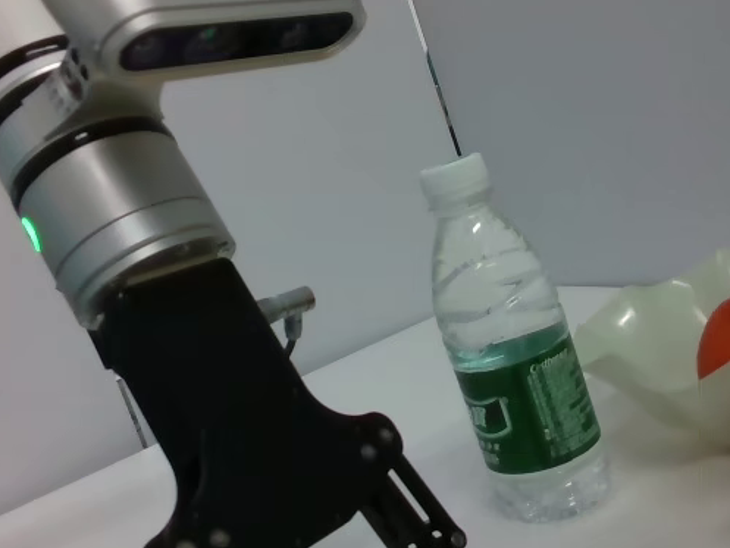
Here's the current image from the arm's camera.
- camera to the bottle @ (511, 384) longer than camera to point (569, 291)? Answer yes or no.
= no
